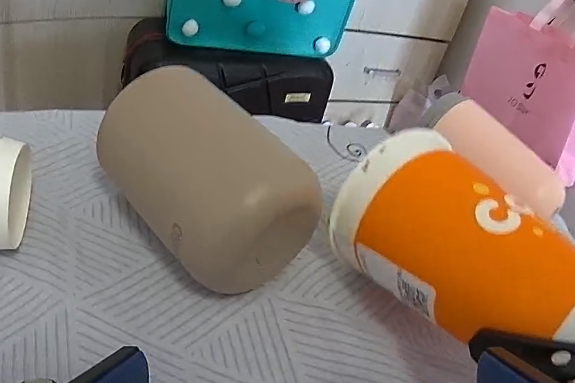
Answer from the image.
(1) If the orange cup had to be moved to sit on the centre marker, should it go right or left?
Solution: left
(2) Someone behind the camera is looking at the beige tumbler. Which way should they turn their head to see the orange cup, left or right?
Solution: right
